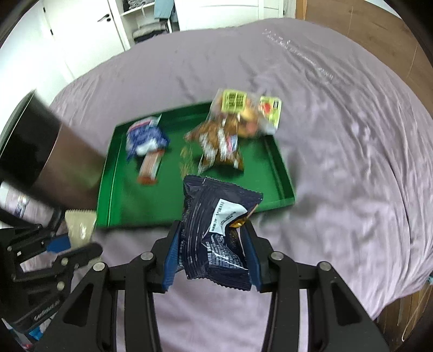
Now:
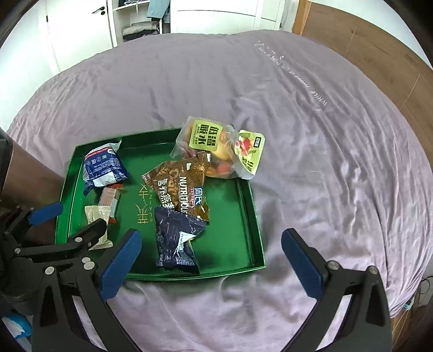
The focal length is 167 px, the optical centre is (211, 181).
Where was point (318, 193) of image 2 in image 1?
[333, 145]
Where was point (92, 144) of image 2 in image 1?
[133, 122]
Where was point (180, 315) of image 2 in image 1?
hidden
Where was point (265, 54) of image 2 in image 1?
[273, 40]
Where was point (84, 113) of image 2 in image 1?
[117, 102]
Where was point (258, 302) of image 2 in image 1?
[294, 236]
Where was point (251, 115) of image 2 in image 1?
[268, 89]
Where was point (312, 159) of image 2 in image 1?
[324, 121]
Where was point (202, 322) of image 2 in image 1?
hidden
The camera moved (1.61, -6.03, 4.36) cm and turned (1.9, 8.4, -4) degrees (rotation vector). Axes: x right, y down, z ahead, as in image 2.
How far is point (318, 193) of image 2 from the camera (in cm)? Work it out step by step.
In image 1: (333, 145)
Lens distortion: too large to triangulate
Depth by eye ~ 22.9 cm
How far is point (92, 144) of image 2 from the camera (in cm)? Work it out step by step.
In image 1: (133, 122)
Lens distortion: too large to triangulate
Depth by eye ~ 24.0 cm
